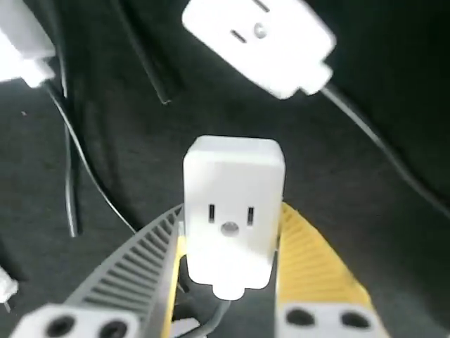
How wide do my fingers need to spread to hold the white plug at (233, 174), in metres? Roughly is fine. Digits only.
0.03

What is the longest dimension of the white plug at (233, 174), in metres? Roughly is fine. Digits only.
0.07

